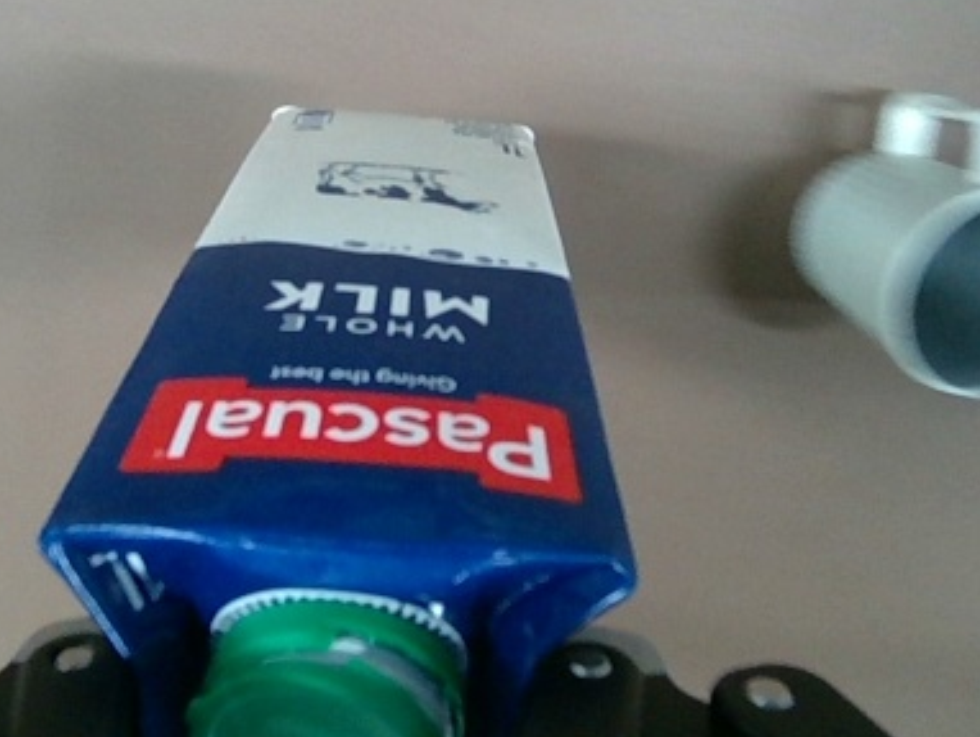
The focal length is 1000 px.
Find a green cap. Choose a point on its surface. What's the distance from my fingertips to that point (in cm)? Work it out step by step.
Where the fingertips would meet: pixel (356, 613), depth ≈ 16.4 cm
Green cap: pixel (327, 712), depth ≈ 10.5 cm
Ahead = object depth − fingertip depth = 10.5 − 16.4 = -5.9 cm
Right of the fingertips ≈ 0.1 cm
Down from the fingertips ≈ -1.2 cm
Distance = √(ahead² + right² + down²) = √((-5.9)² + 0.1² + (-1.2)²) = 6.0 cm
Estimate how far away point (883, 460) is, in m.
0.50
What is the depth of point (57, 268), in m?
0.46
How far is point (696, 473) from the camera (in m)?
0.50
